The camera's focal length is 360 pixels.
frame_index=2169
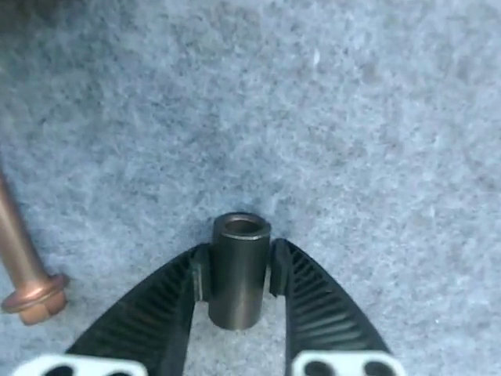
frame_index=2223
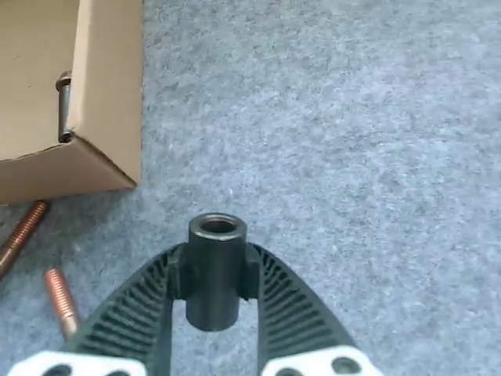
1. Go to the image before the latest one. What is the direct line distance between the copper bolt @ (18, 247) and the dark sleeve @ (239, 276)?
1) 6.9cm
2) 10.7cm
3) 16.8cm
1
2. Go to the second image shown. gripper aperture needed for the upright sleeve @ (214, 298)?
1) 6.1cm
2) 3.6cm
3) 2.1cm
3
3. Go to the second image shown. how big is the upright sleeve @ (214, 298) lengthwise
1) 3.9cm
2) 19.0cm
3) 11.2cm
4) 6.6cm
1
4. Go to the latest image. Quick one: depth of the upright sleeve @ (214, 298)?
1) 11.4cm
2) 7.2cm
1
